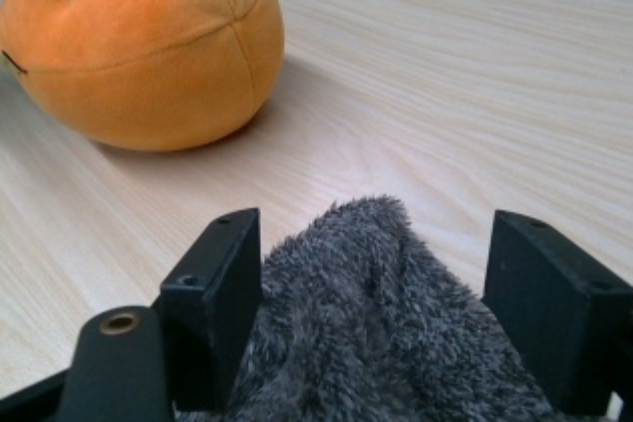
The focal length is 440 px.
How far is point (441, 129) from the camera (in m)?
0.23
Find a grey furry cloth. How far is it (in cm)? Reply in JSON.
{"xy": [383, 367], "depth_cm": 10.6}
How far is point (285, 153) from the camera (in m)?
0.23
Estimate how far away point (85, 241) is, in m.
0.21
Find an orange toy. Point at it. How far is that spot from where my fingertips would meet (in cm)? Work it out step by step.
Where the fingertips would meet: at (366, 233), depth ~ 11.2 cm
Orange toy: at (143, 47), depth ~ 18.1 cm
Ahead = object depth - fingertip depth = 18.1 - 11.2 = 6.9 cm
Right of the fingertips ~ -8.8 cm
Down from the fingertips ~ -7.4 cm
Straight-line distance = sqrt(ahead**2 + right**2 + down**2) = sqrt(6.9**2 + (-8.8)**2 + (-7.4)**2) = 13.4 cm
